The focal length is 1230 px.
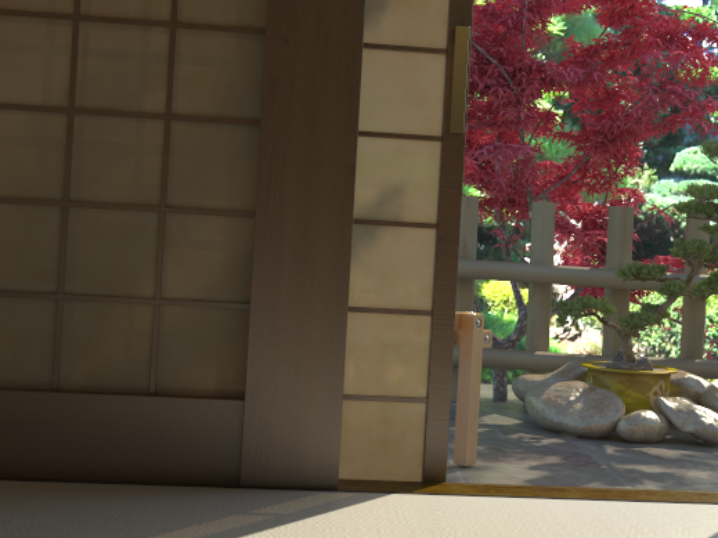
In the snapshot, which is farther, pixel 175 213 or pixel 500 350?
pixel 500 350

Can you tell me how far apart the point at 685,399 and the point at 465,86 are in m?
2.34

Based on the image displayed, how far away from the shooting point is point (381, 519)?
2972mm

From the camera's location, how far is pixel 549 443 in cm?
493

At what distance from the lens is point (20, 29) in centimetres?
334

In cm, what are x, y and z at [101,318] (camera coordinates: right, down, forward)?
(-69, 13, 337)

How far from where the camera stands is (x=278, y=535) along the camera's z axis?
2769 mm

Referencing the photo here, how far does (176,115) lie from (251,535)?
3.92ft

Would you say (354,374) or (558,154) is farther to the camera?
(558,154)

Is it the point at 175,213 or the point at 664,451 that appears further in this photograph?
the point at 664,451

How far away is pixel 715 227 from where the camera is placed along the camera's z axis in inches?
210

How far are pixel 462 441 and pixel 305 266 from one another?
1.29m

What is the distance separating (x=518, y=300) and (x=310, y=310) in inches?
152

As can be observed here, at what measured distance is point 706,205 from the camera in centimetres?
543

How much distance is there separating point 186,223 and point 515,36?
11.5 feet

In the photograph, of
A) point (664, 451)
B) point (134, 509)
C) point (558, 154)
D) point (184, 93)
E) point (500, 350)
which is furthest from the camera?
point (558, 154)

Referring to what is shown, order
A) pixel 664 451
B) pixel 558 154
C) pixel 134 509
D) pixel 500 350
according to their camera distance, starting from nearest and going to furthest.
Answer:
pixel 134 509, pixel 664 451, pixel 500 350, pixel 558 154

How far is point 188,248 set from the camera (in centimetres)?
337

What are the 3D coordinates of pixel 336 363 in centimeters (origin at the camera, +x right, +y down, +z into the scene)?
(-6, 25, 330)

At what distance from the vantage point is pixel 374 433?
351cm

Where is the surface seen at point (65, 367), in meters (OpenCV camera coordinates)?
(-0.78, 0.26, 3.37)

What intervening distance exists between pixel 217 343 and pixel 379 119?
2.54ft

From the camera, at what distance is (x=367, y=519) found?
297 centimetres
